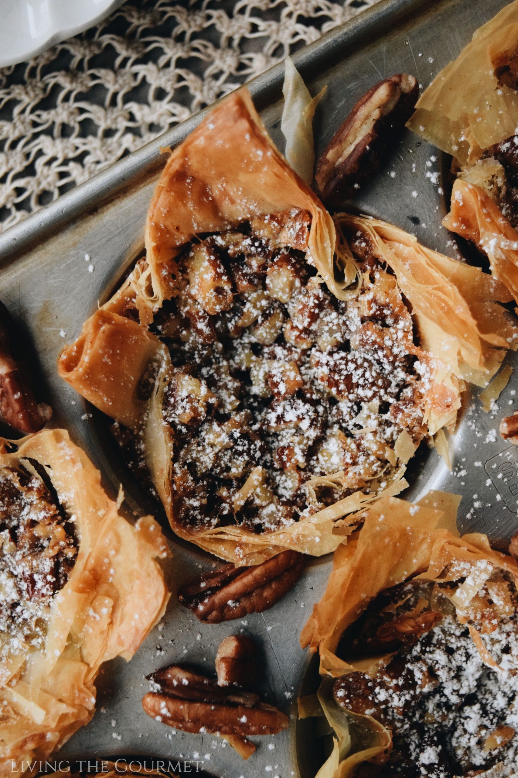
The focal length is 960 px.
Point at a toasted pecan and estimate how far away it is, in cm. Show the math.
Position in the image: (214, 717)
Edge pixels: (142, 706), (287, 724)
Size in pixels = √((287 - 142)² + (724 - 706)²) = 146 px
Physical size ≈ 2.9 cm
Distance from the camera = focal length · physical size / size in pixels = 960 · 2.9 / 146 = 19.1 cm
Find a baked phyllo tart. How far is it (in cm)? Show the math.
Position in the image: (276, 347)
Edge pixels: (210, 114), (334, 545)
Size in pixels = √((334 - 210)² + (545 - 114)²) = 448 px
Physical size ≈ 9.1 cm
Distance from the camera = focal length · physical size / size in pixels = 960 · 9.1 / 448 = 19.5 cm
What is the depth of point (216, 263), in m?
0.195
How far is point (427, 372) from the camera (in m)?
0.196
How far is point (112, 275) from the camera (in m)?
0.201
